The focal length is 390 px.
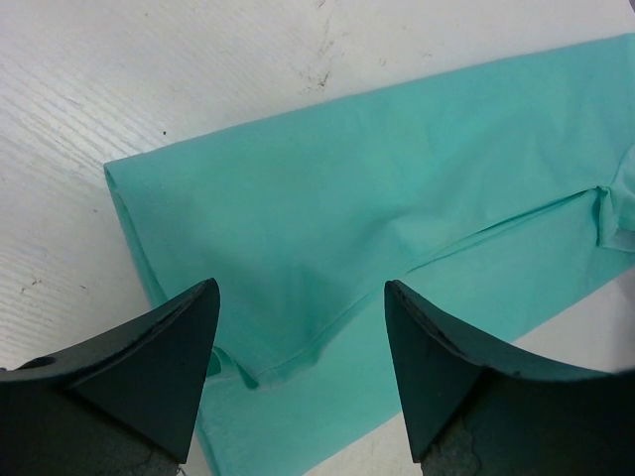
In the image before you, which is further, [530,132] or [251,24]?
[530,132]

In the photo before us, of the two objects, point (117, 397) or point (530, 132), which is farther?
point (530, 132)

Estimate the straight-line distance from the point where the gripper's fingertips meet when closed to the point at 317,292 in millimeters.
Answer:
86

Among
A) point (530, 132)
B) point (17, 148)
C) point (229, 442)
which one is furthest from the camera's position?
point (530, 132)

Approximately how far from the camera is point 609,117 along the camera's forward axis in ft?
1.192

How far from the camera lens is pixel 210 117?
200mm

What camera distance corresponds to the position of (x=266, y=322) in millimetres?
221

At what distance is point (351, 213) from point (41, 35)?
17.4cm

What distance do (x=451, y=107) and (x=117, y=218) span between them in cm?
22.6

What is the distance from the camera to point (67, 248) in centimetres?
17.6

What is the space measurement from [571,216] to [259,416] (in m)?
0.317

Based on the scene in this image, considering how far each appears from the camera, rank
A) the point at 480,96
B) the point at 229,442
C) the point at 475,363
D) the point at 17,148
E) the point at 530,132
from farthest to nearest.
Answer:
the point at 530,132
the point at 480,96
the point at 229,442
the point at 17,148
the point at 475,363

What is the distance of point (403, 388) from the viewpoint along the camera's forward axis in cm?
12.0

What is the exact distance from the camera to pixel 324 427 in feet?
0.808

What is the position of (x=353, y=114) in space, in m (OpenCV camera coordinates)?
(0.023, -0.078, 0.238)

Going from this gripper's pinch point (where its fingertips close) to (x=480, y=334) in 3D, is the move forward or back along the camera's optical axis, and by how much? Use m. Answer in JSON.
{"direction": "back", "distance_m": 0.059}

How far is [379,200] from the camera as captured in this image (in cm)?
25.1

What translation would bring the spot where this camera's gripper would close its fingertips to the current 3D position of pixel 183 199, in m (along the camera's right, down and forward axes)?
(-0.061, -0.038, 0.046)

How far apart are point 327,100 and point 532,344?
27.5 cm

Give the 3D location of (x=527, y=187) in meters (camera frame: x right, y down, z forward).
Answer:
(0.169, -0.043, 0.308)

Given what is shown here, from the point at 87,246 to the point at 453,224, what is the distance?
0.227m

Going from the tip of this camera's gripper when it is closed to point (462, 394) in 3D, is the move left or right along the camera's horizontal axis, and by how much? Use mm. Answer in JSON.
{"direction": "right", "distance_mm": 32}

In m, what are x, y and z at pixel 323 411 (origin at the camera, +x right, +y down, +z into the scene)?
(0.005, 0.106, 0.245)

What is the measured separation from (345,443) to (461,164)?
0.209 m

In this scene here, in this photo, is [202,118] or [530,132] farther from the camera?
[530,132]

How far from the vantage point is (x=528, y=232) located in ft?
1.066

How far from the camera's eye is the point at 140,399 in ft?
0.272
